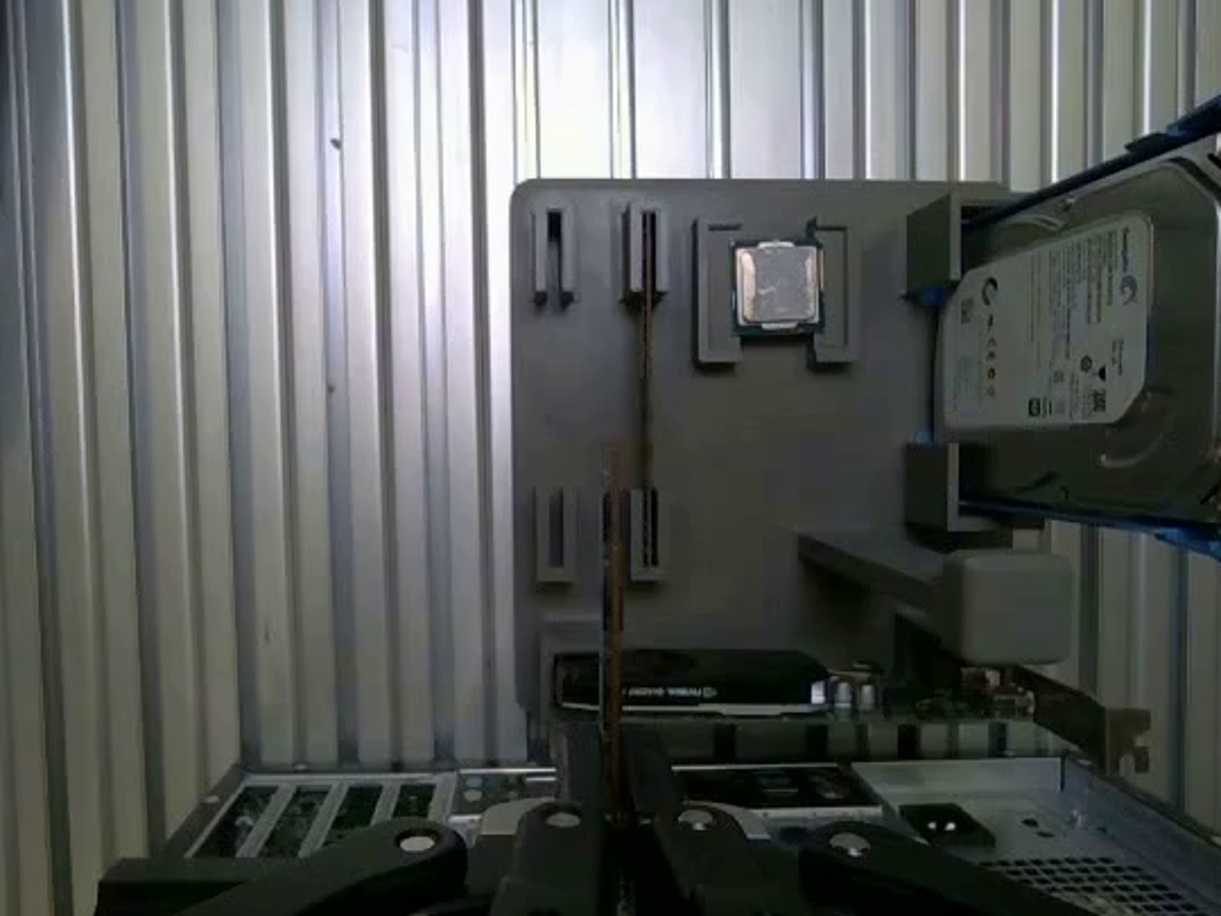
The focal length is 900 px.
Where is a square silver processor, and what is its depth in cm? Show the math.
Location: (778, 274)
Edges: (777, 240), (777, 331)
Apparent size = 331 - 240 = 91 px
Real size ≈ 3.5 cm
Distance = focal length * real size / apparent size = 900 * 3.5 / 91 = 34.6 cm
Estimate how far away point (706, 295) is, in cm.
34.7
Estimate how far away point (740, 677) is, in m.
0.296
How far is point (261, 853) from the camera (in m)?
0.293
